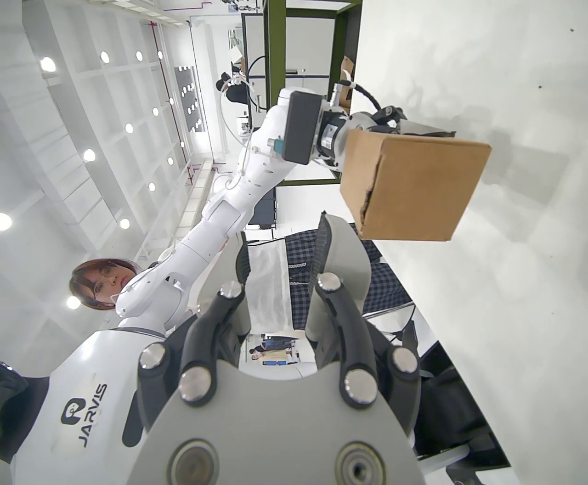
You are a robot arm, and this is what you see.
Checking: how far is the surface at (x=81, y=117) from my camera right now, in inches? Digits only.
144.9

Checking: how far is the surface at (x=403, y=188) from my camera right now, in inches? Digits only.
6.6

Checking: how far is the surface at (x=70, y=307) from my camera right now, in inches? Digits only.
135.1

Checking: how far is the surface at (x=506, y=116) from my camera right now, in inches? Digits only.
7.6

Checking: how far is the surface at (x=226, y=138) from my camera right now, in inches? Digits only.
258.7

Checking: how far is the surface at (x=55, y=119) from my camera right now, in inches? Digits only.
131.9

